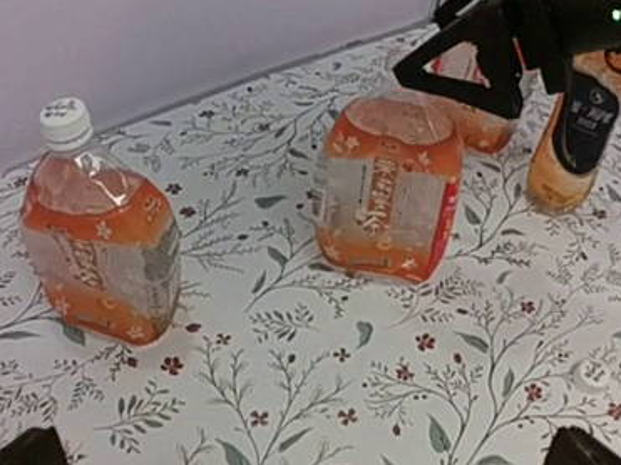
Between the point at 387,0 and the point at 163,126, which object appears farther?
the point at 387,0

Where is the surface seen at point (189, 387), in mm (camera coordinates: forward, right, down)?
(404, -88, 114)

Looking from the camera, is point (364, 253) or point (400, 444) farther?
point (364, 253)

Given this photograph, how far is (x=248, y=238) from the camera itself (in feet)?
1.714

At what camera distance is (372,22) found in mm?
888

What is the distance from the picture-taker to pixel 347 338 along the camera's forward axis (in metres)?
0.446

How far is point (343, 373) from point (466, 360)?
9.8 centimetres

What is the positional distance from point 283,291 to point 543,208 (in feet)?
0.944

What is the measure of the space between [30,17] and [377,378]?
1.593ft

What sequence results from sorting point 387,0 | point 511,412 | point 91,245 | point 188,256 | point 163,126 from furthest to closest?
1. point 387,0
2. point 163,126
3. point 188,256
4. point 511,412
5. point 91,245

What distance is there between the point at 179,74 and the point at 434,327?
45.2 cm

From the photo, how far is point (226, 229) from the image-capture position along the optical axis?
0.528 meters

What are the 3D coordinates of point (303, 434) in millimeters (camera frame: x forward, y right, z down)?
(383, -4, 141)

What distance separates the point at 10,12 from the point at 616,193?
2.287 feet

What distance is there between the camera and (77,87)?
1.981 ft

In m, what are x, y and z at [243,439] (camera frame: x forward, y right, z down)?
(0.377, -0.046, 0.144)

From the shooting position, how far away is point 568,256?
52.3 centimetres

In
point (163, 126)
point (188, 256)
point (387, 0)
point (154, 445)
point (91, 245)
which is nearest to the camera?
point (91, 245)

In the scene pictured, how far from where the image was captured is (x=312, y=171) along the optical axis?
599 millimetres

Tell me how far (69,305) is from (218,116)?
0.335m

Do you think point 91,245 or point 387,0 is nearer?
point 91,245

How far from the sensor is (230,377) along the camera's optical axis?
0.414m

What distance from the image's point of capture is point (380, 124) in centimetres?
40.9
